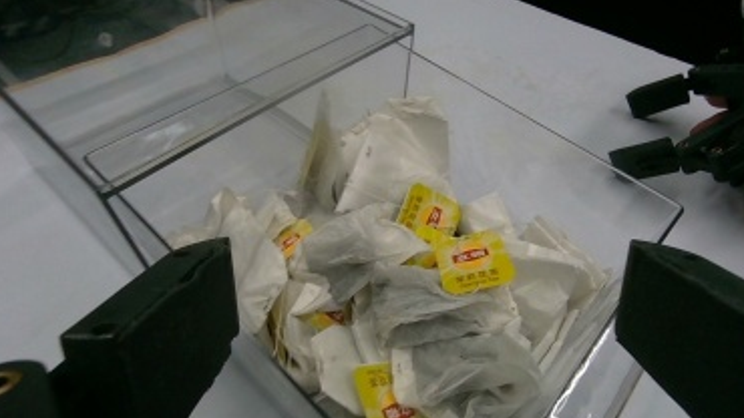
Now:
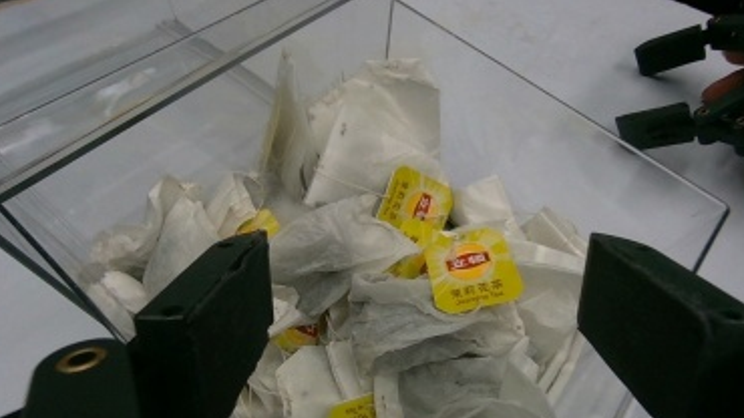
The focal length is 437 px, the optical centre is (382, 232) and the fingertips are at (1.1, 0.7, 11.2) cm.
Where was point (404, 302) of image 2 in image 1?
[417, 284]
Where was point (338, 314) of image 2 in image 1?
[362, 300]
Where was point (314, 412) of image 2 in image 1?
[342, 372]
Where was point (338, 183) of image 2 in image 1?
[364, 195]
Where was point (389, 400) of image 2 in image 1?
[404, 367]
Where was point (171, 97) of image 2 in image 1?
[228, 127]
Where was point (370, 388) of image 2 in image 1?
[388, 358]
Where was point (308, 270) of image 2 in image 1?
[338, 261]
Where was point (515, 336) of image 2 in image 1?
[510, 316]
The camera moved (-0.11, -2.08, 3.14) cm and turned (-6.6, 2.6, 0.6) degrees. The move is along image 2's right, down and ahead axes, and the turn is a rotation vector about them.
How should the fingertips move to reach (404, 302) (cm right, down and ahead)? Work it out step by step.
Same point in image 1: (417, 284)
Lens distortion: small
Corrected for the turn = (417, 284) rotated by (6.6, -2.6, -0.6) degrees = (397, 233)
Parallax in y = 233 - 302 = -69 px
Pixels from centre = 233 - 232 = 1 px
Depth = (focal length * move down - pixels from centre * move ahead) / parallax = (437 * (-2.08) - 1 * 3.14) / (-69) = (-908.96 - 3.14) / (-69) = -912.1 / (-69) = 13.2 cm
Right of the camera = (x - centre x) * depth / focal length = (404 - 382) * 13.2 / 437 = 0.7 cm
Down from the camera = (y - centre y) * depth / focal length = (302 - 232) * 13.2 / 437 = 2.1 cm
Offset = (right, down, depth) - fingertips = (0.7, 2.1, 13.2) - (1.1, 0.7, 11.2) = (-0.4, 1.4, 2.0) cm
If I closed now, would that point be between the fingertips? no
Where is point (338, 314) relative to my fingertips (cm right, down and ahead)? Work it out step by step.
Same point in image 1: (362, 300)
Lens distortion: small
Corrected for the turn = (362, 300) rotated by (6.6, -2.6, -0.6) degrees = (343, 250)
Parallax in y = 250 - 314 = -64 px
Pixels from centre = 250 - 232 = 18 px
Depth = (focal length * move down - pixels from centre * move ahead) / parallax = (437 * (-2.08) - 18 * 3.14) / (-64) = (-908.96 - 56.52) / (-64) = -965.48 / (-64) = 15.1 cm
Right of the camera = (x - centre x) * depth / focal length = (338 - 382) * 15.1 / 437 = -1.5 cm
Down from the camera = (y - centre y) * depth / focal length = (314 - 232) * 15.1 / 437 = 2.8 cm
Offset = (right, down, depth) - fingertips = (-1.5, 2.8, 15.1) - (1.1, 0.7, 11.2) = (-2.6, 2.1, 3.9) cm
If I closed now, would that point be between the fingertips? no
